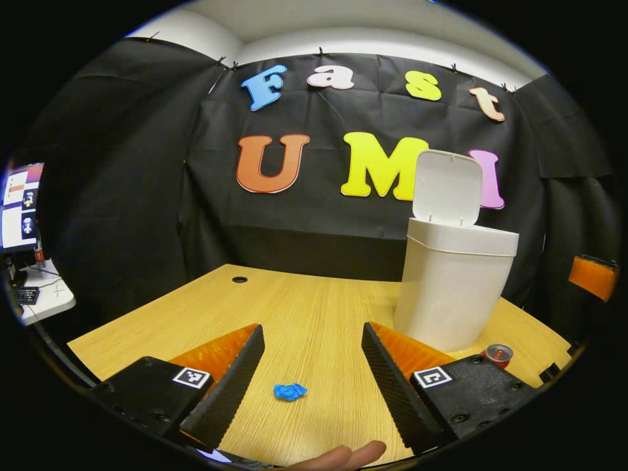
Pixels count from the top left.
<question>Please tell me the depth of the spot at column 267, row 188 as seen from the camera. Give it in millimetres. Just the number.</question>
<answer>787</answer>
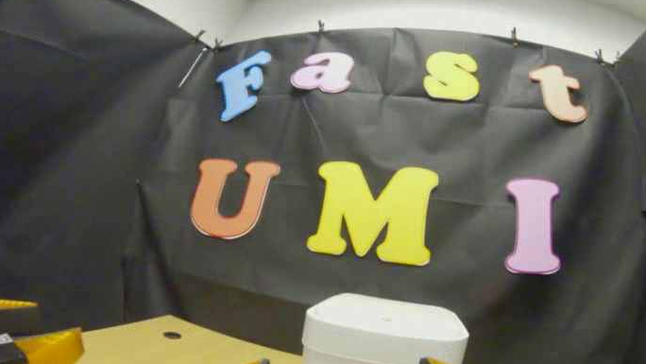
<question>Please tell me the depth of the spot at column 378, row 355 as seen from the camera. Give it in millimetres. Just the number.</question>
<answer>276</answer>
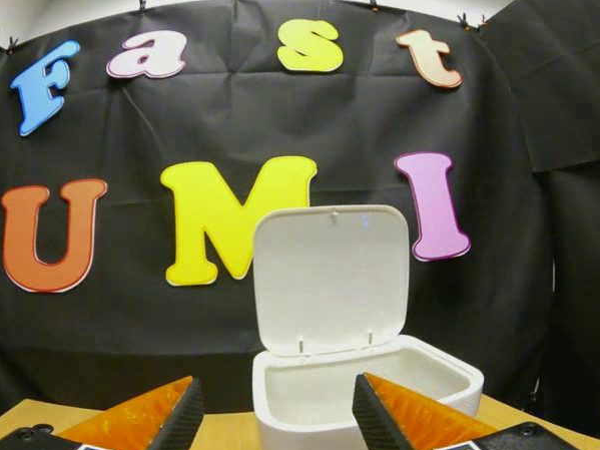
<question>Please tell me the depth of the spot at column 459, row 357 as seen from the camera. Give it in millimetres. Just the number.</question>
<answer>700</answer>
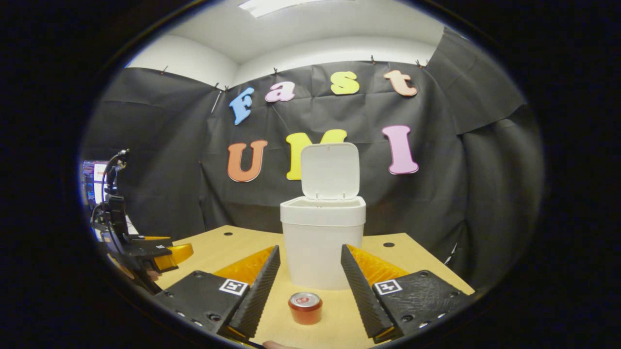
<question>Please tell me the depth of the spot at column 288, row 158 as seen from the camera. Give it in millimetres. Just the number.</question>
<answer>904</answer>
